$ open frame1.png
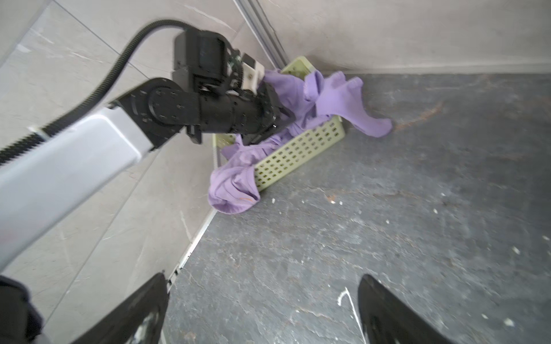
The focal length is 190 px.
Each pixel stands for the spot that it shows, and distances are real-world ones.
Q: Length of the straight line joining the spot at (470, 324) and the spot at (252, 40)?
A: roughly 0.631 meters
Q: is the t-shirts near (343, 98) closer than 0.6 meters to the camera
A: yep
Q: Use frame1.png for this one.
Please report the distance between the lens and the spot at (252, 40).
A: roughly 0.519 meters
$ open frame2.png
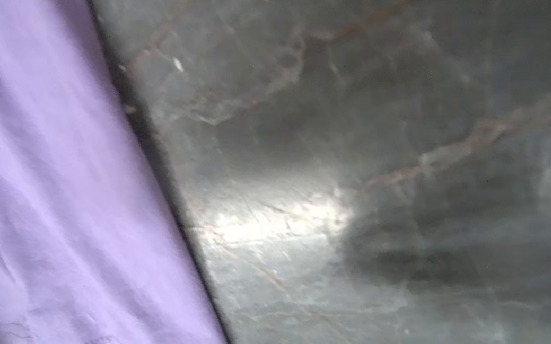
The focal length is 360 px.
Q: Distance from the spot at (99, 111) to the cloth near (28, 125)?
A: roughly 0.044 meters
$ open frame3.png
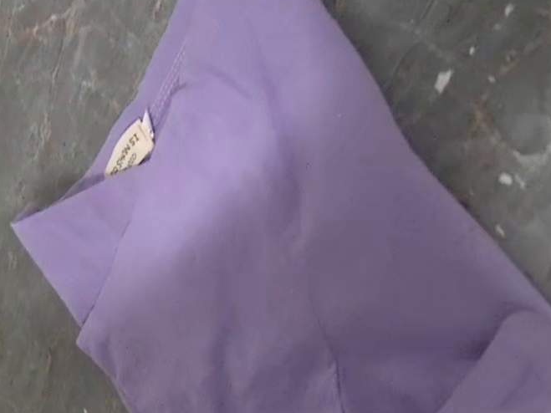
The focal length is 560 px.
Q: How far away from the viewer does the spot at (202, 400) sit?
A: roughly 0.251 meters
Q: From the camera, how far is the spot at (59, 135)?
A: roughly 0.326 meters
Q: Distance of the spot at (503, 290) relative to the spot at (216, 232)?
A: roughly 0.118 meters
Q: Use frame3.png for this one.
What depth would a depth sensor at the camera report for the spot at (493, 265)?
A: roughly 0.190 meters
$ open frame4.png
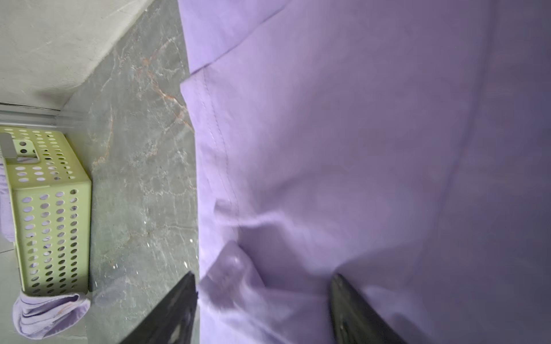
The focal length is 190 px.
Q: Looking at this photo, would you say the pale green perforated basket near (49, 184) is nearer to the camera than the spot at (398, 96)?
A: nope
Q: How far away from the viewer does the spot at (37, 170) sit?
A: roughly 0.284 meters
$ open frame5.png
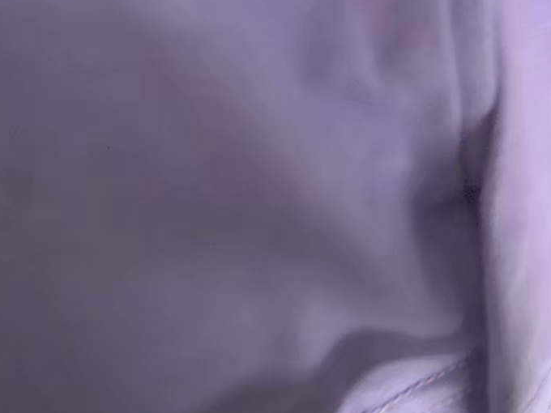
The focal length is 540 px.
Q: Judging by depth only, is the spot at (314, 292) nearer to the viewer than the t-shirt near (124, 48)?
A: nope
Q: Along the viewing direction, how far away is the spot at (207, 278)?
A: roughly 0.096 meters
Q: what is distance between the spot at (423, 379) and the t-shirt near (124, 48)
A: roughly 0.082 meters
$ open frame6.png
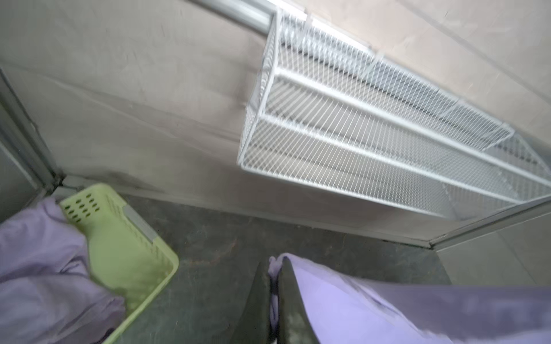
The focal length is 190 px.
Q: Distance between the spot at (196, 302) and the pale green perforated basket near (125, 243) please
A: roughly 0.174 meters
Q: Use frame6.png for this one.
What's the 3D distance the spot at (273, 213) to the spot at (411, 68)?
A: roughly 0.431 meters
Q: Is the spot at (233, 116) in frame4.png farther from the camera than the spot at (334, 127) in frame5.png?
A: yep
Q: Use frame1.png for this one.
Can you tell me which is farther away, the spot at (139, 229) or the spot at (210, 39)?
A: the spot at (139, 229)
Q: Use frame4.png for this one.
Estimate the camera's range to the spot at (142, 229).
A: roughly 0.225 meters
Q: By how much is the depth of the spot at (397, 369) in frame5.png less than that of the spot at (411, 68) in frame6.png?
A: 0.161 meters
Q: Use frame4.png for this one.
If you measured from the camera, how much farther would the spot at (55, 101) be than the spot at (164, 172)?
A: roughly 0.234 meters
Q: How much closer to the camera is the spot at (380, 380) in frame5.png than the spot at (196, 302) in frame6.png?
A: 0.258 meters
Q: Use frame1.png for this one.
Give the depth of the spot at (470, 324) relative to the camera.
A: roughly 0.206 meters
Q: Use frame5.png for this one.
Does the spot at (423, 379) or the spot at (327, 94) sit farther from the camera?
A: the spot at (423, 379)
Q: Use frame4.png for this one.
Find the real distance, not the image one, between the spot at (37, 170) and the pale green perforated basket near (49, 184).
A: roughly 0.037 meters
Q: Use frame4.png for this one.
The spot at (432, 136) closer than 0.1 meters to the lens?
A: yep
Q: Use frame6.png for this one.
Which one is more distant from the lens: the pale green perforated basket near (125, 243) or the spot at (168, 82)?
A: the pale green perforated basket near (125, 243)
